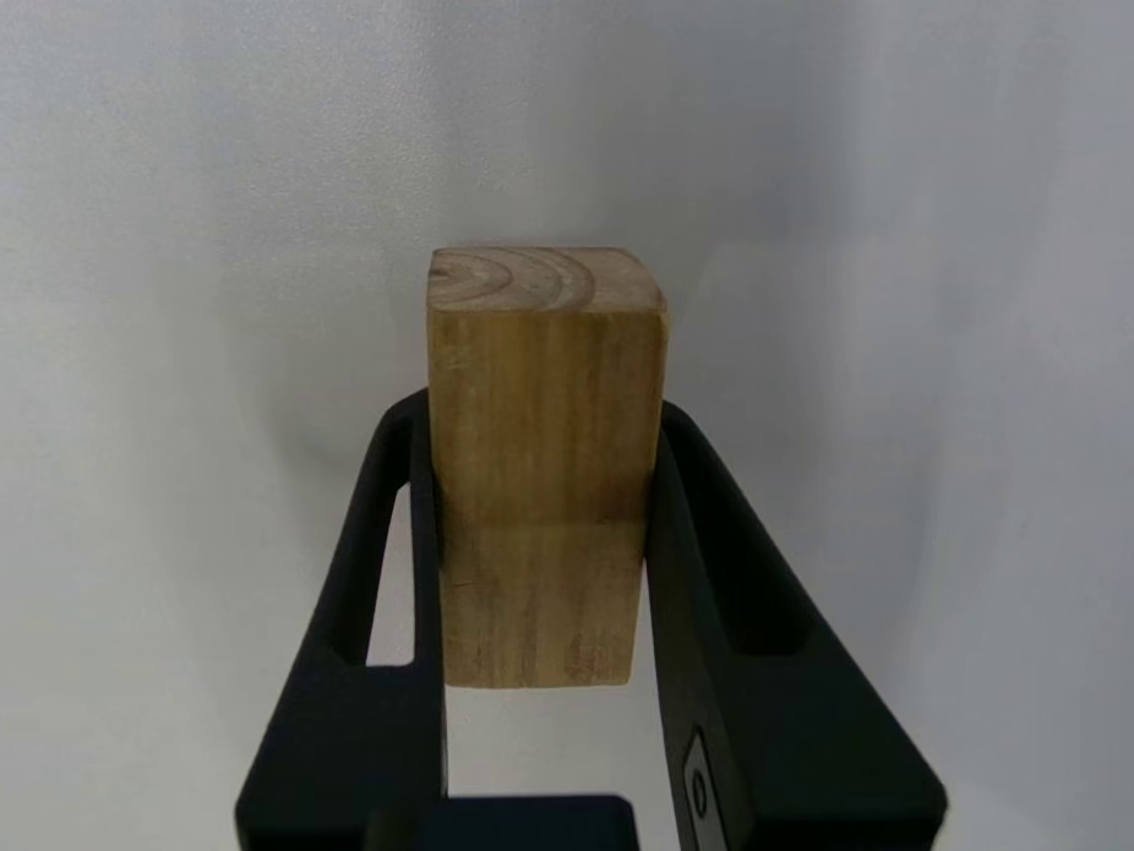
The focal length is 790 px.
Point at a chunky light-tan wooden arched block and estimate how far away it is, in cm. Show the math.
Location: (545, 465)
Opposite edges: (434, 468), (653, 468)
Size in pixels = 653 - 434 = 219 px
Actual size ≈ 2.9 cm
Distance from the camera = focal length * actual size / size in pixels = 790 * 2.9 / 219 = 10.5 cm
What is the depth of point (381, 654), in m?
0.158
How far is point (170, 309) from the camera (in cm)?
12.9
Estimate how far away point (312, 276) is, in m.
0.127
